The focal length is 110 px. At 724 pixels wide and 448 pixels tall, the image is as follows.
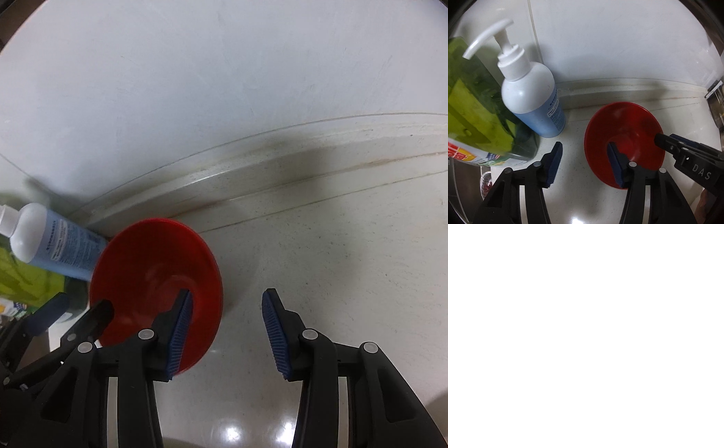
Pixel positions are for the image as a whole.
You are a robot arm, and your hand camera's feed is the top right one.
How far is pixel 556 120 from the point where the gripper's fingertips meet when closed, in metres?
0.049

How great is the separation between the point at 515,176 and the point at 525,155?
7.9cm

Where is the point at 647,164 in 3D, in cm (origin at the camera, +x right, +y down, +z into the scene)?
(9.4, 7.1, 12.8)

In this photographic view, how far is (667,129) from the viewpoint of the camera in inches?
7.83

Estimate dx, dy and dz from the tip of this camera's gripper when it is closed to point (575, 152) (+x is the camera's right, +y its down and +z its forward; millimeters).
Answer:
(-16, 27, 47)

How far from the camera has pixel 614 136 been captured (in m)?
0.174

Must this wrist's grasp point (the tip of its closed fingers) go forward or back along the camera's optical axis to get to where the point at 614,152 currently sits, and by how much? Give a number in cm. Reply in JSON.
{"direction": "back", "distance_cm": 3.7}

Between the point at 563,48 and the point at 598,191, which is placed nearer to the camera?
the point at 563,48

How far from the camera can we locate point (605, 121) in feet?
0.506

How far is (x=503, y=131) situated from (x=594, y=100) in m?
0.163

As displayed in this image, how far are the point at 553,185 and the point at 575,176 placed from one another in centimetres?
4.3

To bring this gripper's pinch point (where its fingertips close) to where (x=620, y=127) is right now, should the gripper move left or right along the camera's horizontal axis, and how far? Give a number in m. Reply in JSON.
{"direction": "right", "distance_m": 0.060}

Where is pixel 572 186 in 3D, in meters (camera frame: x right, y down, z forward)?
(-0.021, 0.118, 0.149)

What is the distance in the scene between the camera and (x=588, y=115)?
0.210m

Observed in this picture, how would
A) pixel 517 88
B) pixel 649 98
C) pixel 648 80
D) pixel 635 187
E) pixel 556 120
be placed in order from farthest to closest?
pixel 649 98 > pixel 648 80 > pixel 556 120 > pixel 517 88 > pixel 635 187

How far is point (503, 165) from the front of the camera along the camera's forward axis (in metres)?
0.106

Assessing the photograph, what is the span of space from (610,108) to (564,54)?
97mm

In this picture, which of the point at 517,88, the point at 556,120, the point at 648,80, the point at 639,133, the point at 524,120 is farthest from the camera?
the point at 648,80

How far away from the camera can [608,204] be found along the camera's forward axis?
134 millimetres

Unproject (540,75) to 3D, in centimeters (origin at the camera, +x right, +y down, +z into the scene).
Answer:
(-4.0, -3.8, 8.5)

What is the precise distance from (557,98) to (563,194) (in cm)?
15.6

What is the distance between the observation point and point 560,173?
0.160 m

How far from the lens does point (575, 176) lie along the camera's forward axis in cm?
15.8

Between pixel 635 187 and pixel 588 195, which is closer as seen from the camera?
pixel 635 187

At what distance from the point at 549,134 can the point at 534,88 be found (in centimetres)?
9.6

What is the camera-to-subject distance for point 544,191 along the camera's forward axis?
14.1cm

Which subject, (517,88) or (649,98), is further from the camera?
(649,98)
